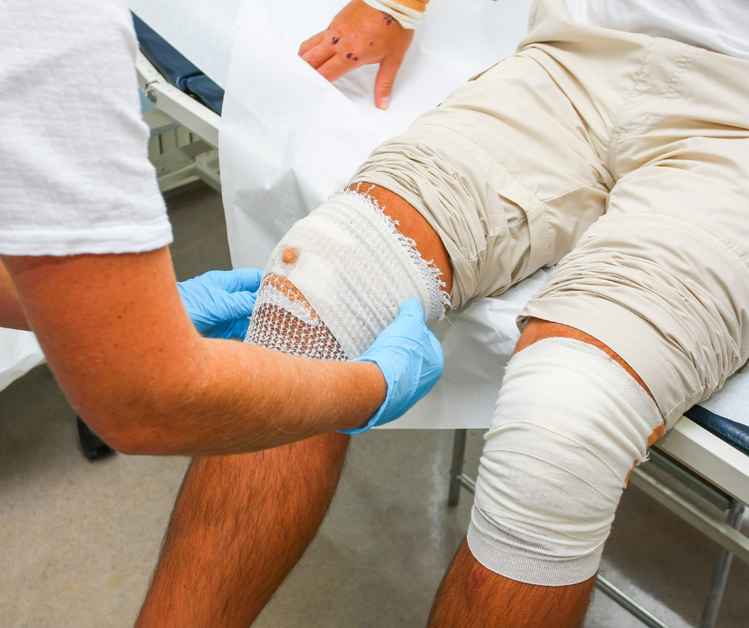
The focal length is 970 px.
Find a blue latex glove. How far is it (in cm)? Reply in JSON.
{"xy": [404, 363], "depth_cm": 90.1}
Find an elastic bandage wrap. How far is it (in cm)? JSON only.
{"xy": [558, 462], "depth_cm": 83.0}
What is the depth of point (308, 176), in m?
1.165
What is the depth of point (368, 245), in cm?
94.4
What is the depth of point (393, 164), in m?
1.003
